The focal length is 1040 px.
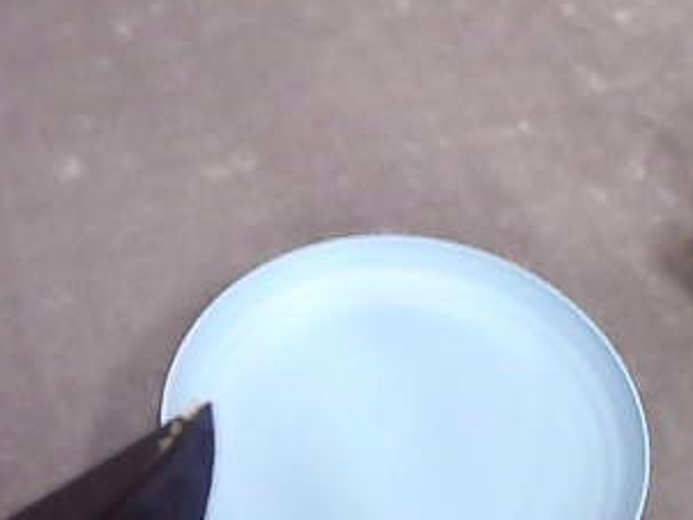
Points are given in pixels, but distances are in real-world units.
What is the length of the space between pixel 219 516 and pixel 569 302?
0.18 metres

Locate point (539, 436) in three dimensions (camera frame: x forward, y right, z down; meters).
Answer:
(0.450, 0.084, 0.077)

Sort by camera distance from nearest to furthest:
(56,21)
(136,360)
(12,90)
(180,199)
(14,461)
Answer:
(14,461) → (136,360) → (180,199) → (12,90) → (56,21)

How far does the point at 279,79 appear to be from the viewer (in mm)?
622

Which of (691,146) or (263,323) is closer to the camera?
(263,323)

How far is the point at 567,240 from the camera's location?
0.55 metres

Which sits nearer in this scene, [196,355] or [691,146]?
[196,355]

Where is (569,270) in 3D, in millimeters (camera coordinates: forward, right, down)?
(533, 115, 6)

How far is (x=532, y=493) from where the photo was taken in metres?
0.43

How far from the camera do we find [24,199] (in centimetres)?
53.2

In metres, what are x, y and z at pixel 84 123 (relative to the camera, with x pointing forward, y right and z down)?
(0.576, -0.138, -0.073)

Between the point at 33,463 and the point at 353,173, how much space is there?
227 millimetres

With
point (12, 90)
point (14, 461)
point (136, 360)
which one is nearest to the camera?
point (14, 461)

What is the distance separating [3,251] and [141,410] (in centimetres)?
11.3

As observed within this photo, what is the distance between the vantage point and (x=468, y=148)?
596mm

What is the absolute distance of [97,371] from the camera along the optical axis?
46.4cm

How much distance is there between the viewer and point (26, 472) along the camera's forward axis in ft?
1.40

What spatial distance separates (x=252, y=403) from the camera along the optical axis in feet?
1.48

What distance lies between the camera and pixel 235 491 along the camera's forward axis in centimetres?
42.3

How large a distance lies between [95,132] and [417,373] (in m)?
0.23

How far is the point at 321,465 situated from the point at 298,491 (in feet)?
0.05

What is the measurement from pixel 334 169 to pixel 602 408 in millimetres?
203

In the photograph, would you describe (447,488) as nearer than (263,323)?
Yes
